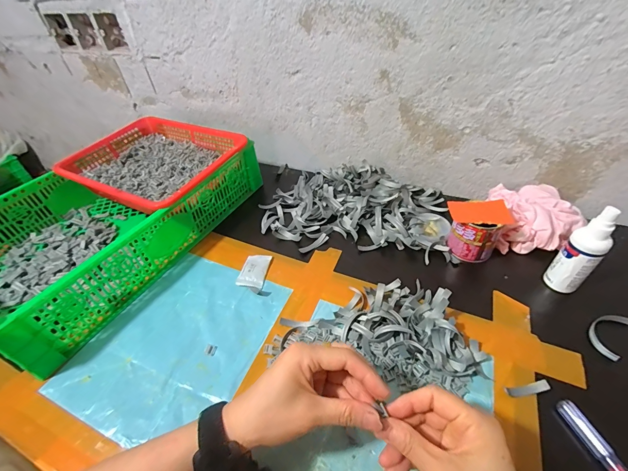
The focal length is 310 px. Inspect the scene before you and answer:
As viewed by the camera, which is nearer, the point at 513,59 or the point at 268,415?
the point at 268,415

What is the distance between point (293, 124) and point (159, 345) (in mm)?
472

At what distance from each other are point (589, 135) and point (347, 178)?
36.7 cm

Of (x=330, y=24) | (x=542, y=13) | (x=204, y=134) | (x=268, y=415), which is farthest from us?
(x=204, y=134)

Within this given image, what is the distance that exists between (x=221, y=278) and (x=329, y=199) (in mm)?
243

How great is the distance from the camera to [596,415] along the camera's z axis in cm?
57.8

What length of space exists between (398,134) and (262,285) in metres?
0.363

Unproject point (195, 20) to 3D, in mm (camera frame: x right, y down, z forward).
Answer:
(-223, -407, 580)

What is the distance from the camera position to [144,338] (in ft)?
1.322

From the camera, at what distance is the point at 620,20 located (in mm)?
366

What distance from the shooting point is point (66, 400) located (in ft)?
1.157

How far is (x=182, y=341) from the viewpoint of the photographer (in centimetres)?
39.8

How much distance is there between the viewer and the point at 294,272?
0.476 m

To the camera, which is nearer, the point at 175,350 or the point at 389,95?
the point at 175,350

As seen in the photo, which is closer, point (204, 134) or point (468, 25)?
point (468, 25)

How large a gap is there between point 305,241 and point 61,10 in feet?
2.563

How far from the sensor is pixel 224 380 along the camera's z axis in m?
0.362

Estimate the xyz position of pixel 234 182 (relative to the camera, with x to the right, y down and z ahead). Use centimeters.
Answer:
(-15.3, -10.3, 59.3)

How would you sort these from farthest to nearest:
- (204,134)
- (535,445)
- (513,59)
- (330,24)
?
(204,134)
(330,24)
(513,59)
(535,445)

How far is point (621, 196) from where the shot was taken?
482 mm

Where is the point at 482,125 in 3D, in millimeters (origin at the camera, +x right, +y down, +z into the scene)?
(271, -178, 496)

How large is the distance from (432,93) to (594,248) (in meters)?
0.312

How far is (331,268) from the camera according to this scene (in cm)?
48.0
